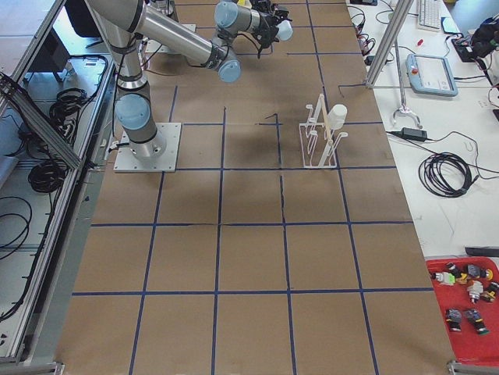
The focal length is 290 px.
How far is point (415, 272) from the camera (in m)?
0.968
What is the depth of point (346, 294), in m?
0.937
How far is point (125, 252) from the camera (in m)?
1.011
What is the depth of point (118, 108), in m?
1.027
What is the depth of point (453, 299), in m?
0.989
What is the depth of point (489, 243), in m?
1.088
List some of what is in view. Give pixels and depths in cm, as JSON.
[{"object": "reacher grabber tool", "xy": [404, 110], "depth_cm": 141.2}, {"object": "white keyboard", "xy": [429, 16], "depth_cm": 176.6}, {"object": "aluminium frame post", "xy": [400, 15], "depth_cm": 109.9}, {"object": "coiled black cable", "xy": [444, 173], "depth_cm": 123.8}, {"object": "black power adapter", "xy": [417, 134], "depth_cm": 133.9}, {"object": "teach pendant tablet", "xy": [433, 75], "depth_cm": 152.4}]
